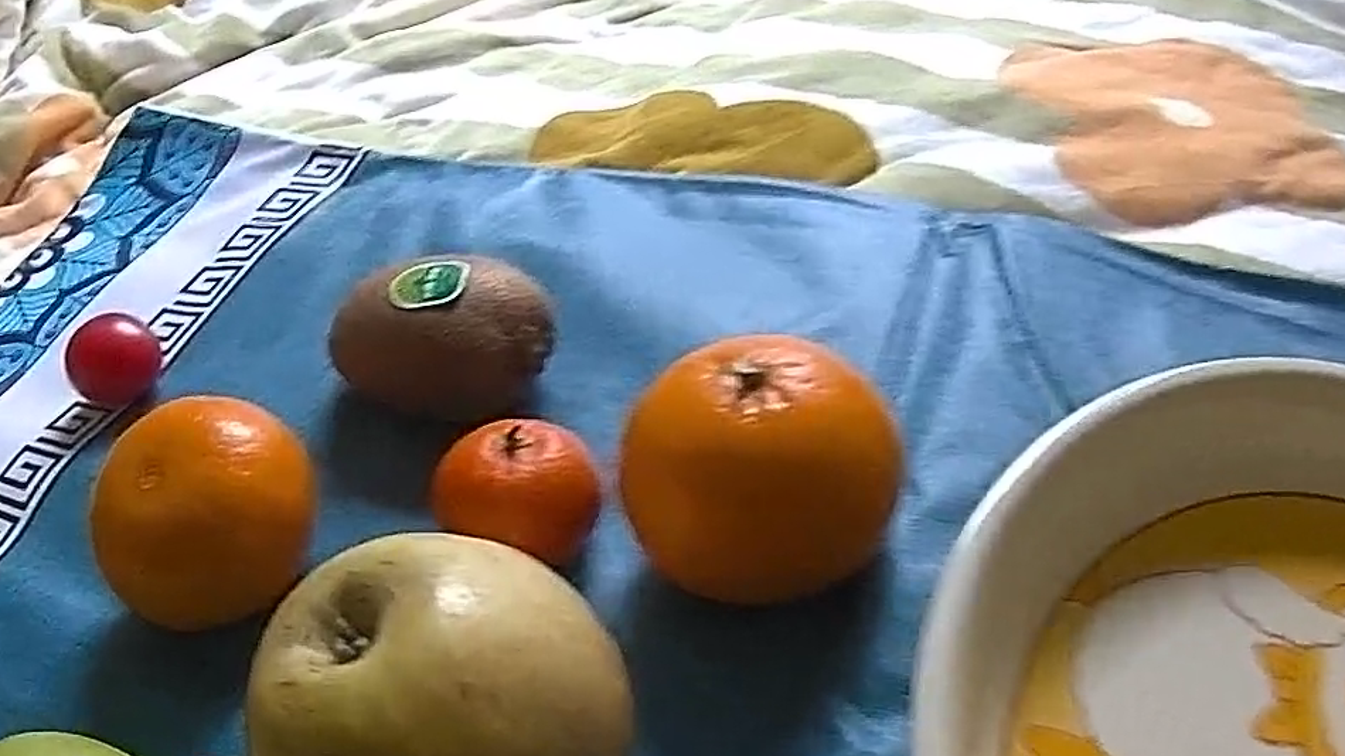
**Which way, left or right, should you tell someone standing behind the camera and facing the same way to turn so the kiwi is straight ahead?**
Left

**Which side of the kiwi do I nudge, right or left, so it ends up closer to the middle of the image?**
Left

